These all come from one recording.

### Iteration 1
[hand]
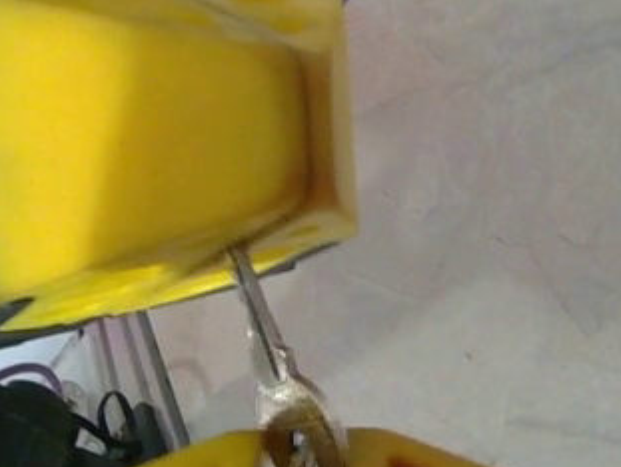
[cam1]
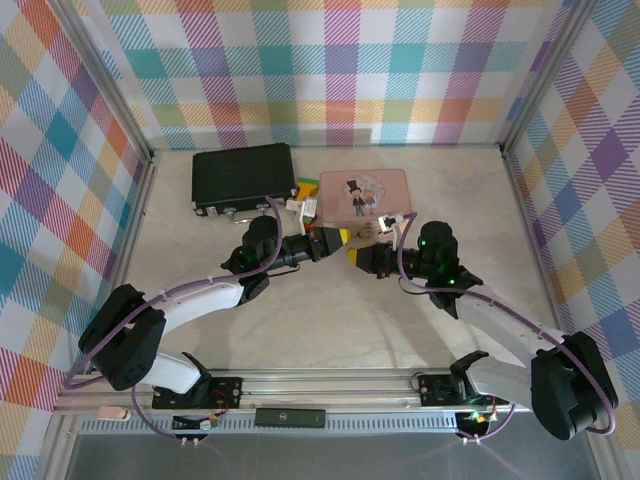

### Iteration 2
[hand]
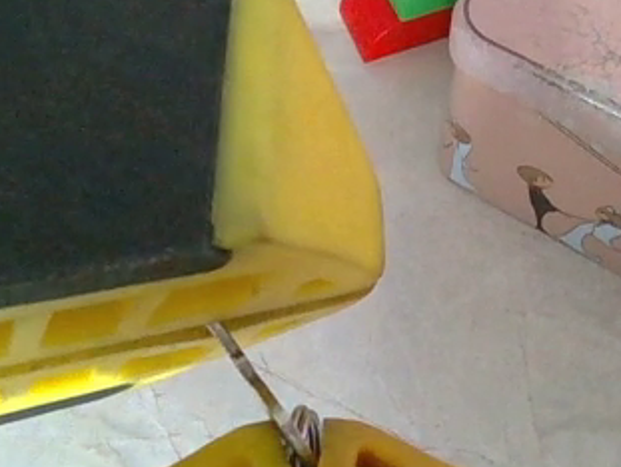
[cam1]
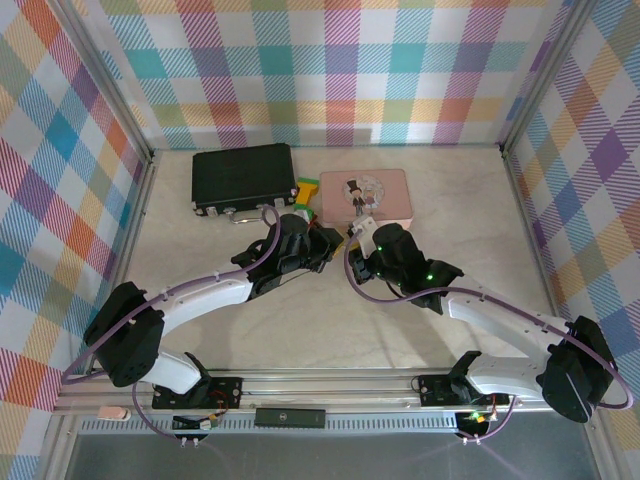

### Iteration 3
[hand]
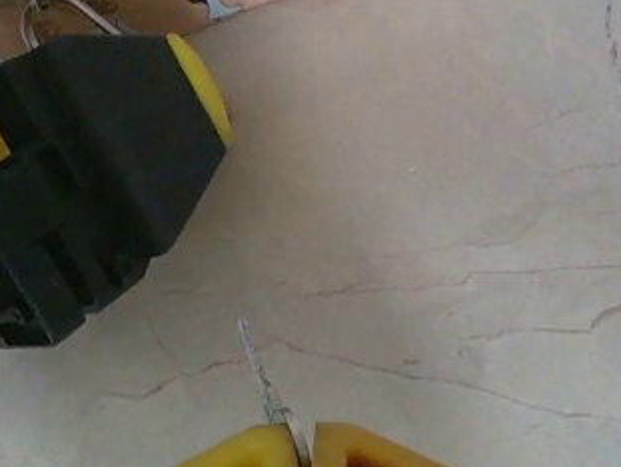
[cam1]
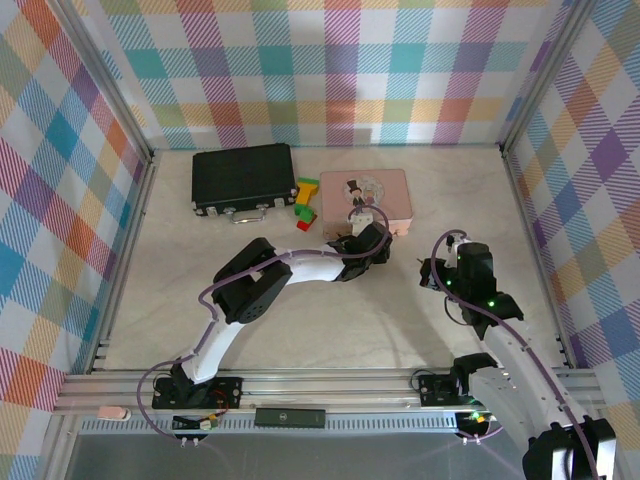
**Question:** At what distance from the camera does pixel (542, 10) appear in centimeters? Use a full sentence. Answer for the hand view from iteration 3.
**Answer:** The estimated depth of pixel (542, 10) from the camera is 22.5 cm.

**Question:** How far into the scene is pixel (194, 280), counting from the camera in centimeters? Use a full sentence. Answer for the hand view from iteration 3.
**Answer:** The scene depth at pixel (194, 280) is 25.9 cm.

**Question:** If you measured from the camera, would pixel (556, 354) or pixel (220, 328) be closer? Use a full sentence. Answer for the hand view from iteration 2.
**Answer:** Between pixel (556, 354) and pixel (220, 328), the one closer to the camera is pixel (220, 328).

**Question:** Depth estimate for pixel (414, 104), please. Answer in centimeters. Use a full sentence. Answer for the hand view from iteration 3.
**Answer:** Looking through the camera, pixel (414, 104) is about 23.7 cm away.

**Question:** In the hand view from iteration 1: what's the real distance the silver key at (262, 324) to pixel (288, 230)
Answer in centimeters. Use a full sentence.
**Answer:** The silver key at (262, 324) and pixel (288, 230) sit about 1.4 cm from each other.

